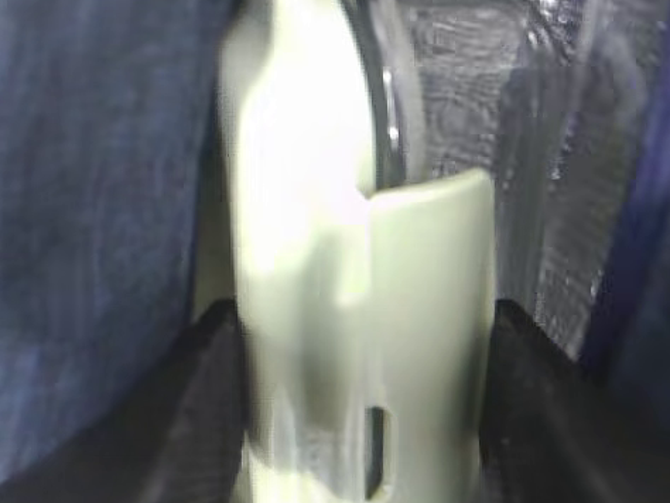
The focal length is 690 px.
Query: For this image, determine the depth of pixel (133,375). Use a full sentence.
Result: Measured from the camera, pixel (133,375) is 0.105m away.
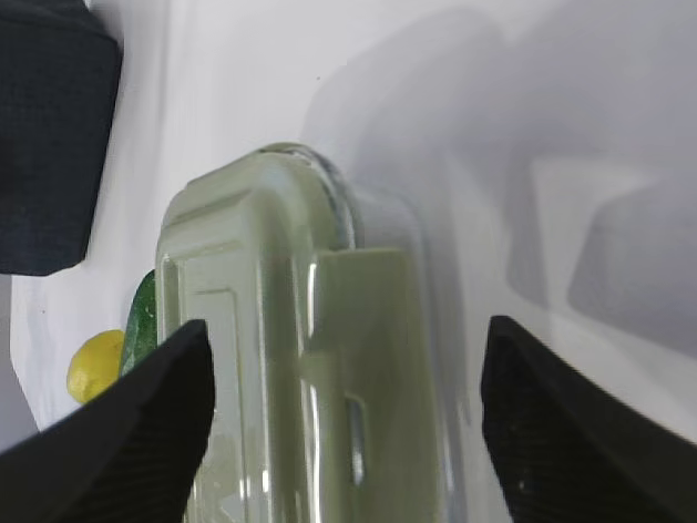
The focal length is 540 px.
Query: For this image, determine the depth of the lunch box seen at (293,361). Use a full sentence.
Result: Measured from the camera, the lunch box seen at (293,361) is 0.142m away.
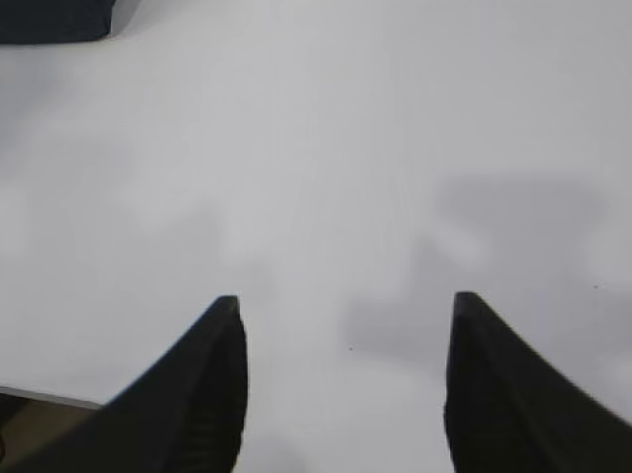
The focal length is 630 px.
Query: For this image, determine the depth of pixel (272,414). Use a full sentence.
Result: Measured from the camera, pixel (272,414) is 0.349m away.
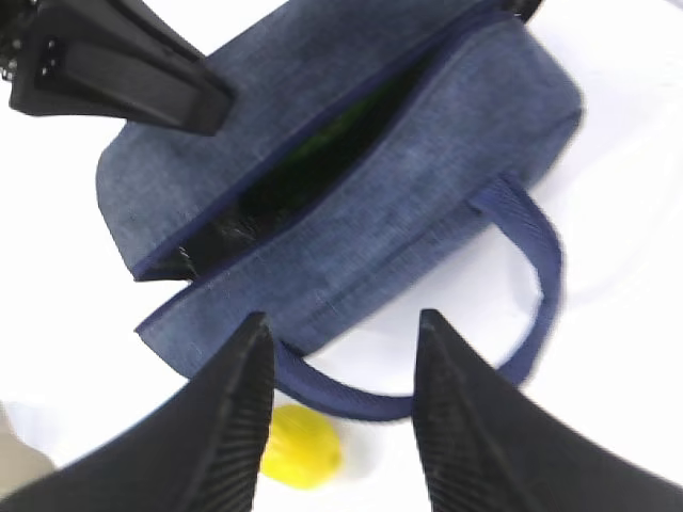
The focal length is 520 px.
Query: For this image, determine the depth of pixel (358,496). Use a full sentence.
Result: Measured from the camera, pixel (358,496) is 0.340m away.
